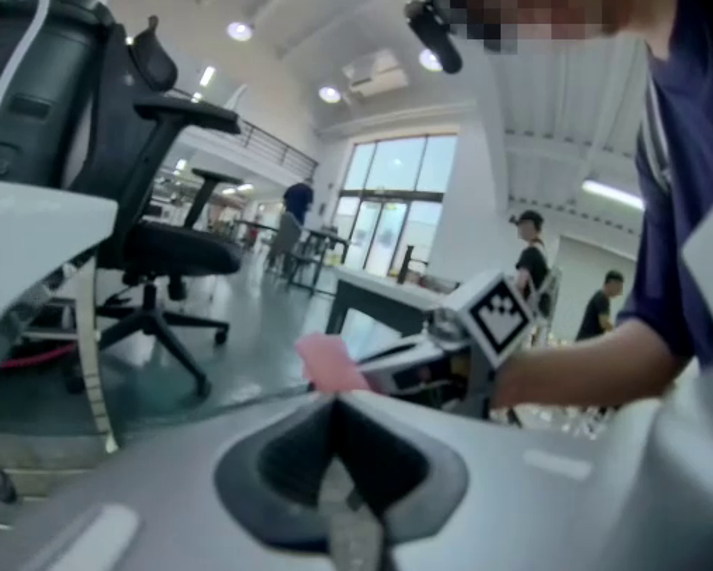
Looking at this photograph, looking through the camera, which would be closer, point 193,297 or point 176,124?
point 176,124

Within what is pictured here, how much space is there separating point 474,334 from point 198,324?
2.870 ft

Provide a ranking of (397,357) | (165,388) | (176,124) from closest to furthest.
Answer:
(397,357) < (176,124) < (165,388)

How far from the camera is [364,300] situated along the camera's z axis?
592mm

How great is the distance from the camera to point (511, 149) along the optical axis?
201.9 centimetres

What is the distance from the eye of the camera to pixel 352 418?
89mm

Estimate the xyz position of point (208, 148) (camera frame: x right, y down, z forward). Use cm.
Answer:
(-348.0, -339.3, 390.4)

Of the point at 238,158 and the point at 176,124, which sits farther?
the point at 238,158

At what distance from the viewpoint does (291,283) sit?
8.286 feet

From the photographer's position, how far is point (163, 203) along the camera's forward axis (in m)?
3.484

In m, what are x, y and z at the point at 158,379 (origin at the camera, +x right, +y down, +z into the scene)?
(-0.586, 0.282, 0.443)

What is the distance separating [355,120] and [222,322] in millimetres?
6537

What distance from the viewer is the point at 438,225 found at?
13.910 feet

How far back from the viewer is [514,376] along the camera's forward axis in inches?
7.32

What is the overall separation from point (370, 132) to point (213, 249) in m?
6.582

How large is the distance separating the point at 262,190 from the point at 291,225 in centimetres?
532.1

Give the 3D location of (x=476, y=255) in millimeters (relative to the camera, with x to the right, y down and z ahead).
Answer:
(2267, -575, 3790)

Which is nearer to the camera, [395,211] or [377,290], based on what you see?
[377,290]

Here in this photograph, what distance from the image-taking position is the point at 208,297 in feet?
4.050

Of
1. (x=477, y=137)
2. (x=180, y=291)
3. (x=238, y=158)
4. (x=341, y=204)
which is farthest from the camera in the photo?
(x=341, y=204)

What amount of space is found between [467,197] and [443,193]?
72.5cm

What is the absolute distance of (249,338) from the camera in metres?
0.930

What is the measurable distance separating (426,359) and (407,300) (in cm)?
31.6
